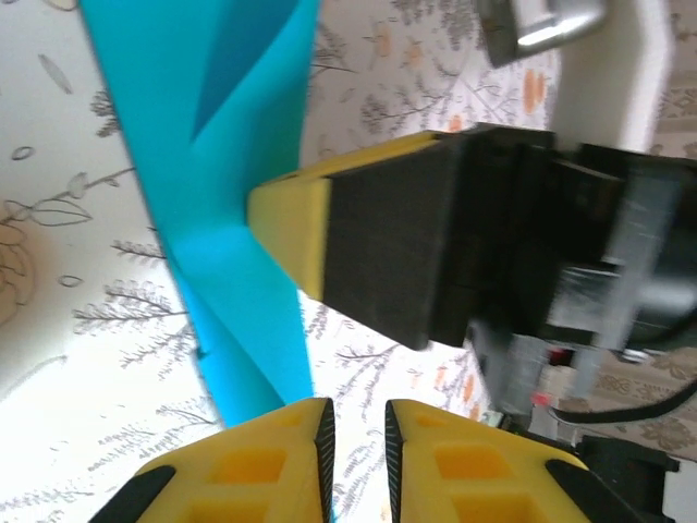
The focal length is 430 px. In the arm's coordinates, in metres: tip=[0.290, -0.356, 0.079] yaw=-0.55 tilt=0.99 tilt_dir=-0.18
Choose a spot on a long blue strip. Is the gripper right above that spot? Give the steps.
Long blue strip: at (207, 76)
Spot straight below the gripper: (190, 358)
Gap right in the picture: about 0.008 m
Gap up in the picture: about 0.084 m
Picture right, in the arm's axes = (cos(yaw), sin(yaw)) = (cos(-0.55), sin(-0.55)) = (0.853, -0.523)
Picture up, in the arm's axes = (-sin(yaw), cos(yaw)) = (0.523, 0.853)
Move = gap right * picture right + gap up * picture up = 0.008 * (0.853, -0.523) + 0.084 * (0.523, 0.853) = (0.051, 0.067) m
Target = tip + move = (0.290, -0.356) + (0.051, 0.067) = (0.341, -0.289) m
Length of the move = sqrt(0.051^2 + 0.067^2) = 0.084 m
Lined up (within 0.02 m)? 0.084 >= 0.02, so no
